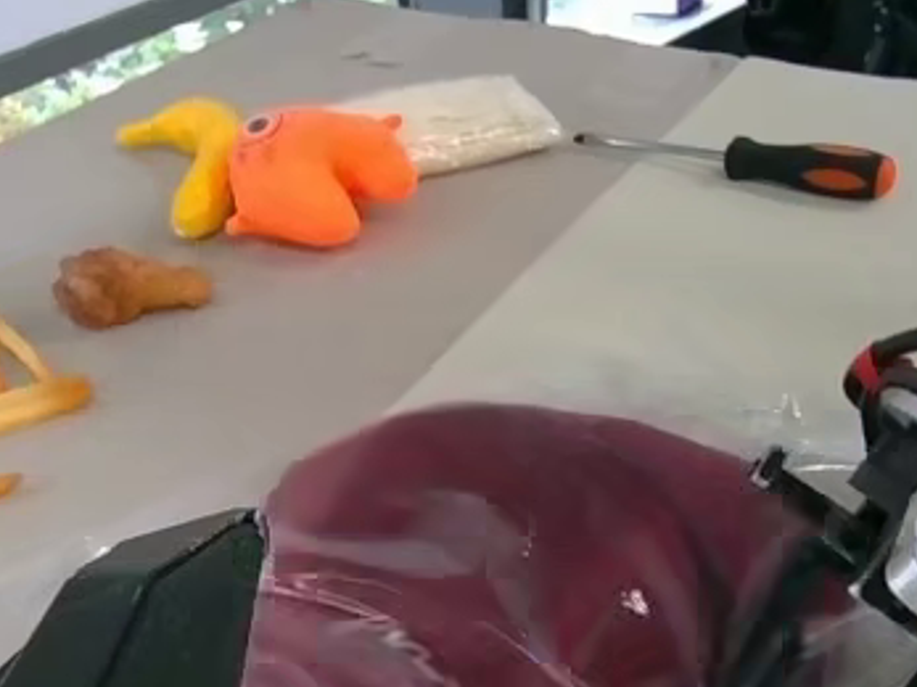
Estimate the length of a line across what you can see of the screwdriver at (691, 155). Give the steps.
True size ≈ 17.1 cm
Edge pixels: (576, 143), (894, 178)
Size in pixels = √((894 - 576)² + (178 - 143)²) = 320 px
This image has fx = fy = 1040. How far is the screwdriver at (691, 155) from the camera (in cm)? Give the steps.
Distance = focal length · true size / size in pixels = 1040 · 17.1 / 320 = 55.6 cm
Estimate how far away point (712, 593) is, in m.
0.262
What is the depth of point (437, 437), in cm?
29.4
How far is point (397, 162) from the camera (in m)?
0.495
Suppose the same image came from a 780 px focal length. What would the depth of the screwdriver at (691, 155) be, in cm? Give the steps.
Distance = focal length · true size / size in pixels = 780 · 17.1 / 320 = 41.7 cm
